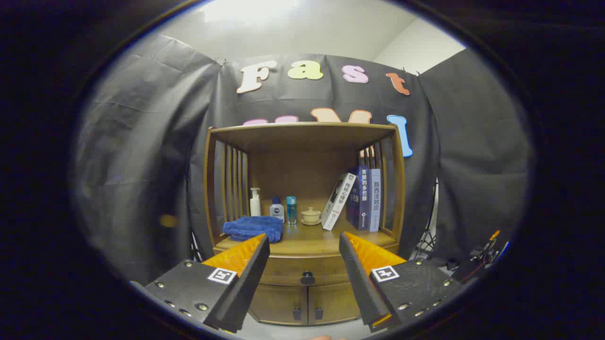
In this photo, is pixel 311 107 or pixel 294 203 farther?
pixel 311 107

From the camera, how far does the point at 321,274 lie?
0.341 meters

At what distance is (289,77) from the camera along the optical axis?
826mm

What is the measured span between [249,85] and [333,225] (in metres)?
1.062

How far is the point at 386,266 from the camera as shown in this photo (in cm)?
7.2

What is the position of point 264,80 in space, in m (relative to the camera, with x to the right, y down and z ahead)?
(-0.278, -0.729, 0.817)

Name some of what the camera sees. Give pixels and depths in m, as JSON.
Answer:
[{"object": "countertop", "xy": [307, 243], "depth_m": 0.435}, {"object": "small white-and-blue bottle", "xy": [277, 208], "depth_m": 0.642}, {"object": "wooden cabinet", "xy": [304, 198], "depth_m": 0.719}, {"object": "small lidded cup", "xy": [311, 216], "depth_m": 0.604}, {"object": "dark round knob", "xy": [307, 278], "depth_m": 0.326}, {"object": "blue folded towel", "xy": [254, 227], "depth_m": 0.424}]

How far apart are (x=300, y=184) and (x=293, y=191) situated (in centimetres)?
5.4

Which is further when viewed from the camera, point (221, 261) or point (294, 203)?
point (294, 203)

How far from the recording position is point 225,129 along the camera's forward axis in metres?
0.382

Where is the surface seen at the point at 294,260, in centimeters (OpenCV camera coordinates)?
(-2.9, 24.9, 34.4)

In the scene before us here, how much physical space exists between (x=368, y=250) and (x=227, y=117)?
3.189 ft

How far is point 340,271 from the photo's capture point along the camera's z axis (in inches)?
13.51

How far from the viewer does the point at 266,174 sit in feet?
2.371

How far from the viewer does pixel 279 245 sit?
0.418 metres

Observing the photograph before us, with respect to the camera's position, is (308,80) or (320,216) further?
(308,80)

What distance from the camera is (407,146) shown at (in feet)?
2.627

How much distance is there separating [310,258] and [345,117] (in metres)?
0.808
